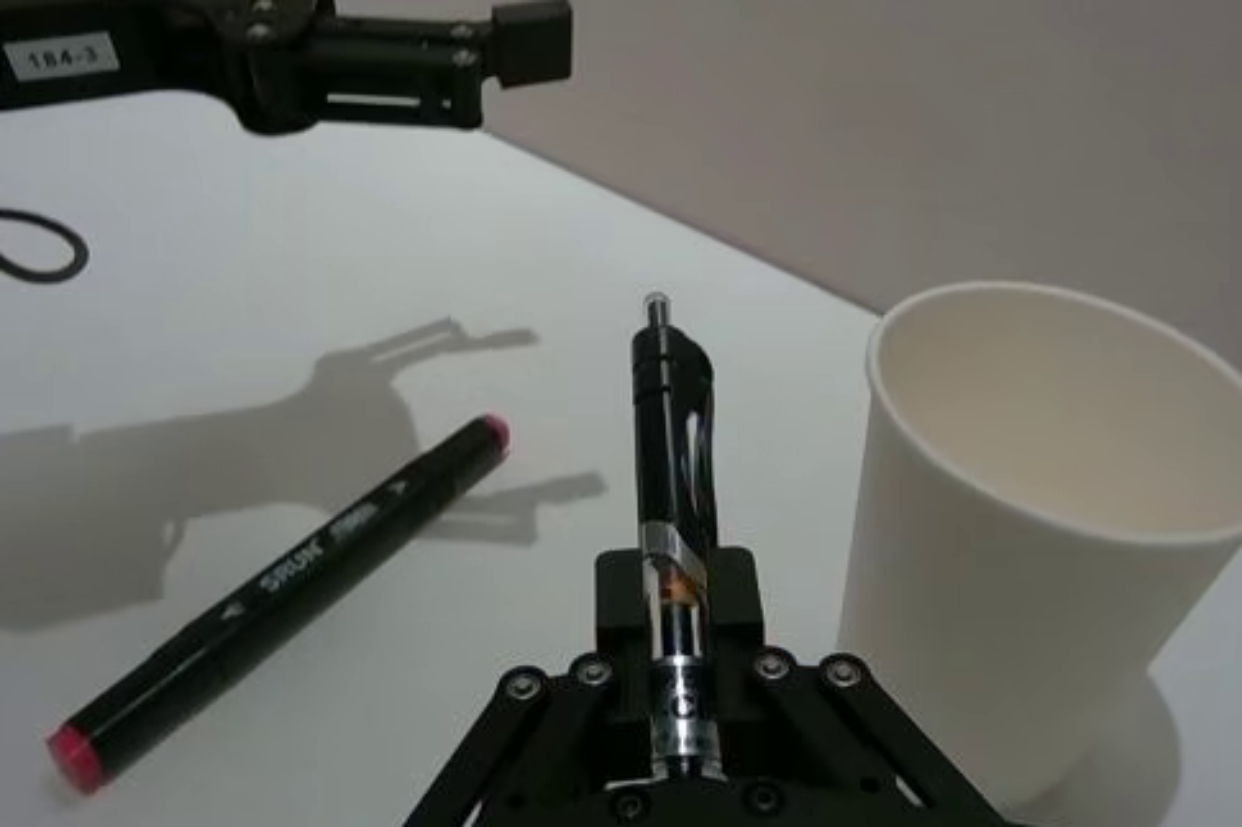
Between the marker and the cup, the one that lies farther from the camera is the marker.
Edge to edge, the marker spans 0.8 inches.
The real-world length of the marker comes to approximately 6.1 inches.
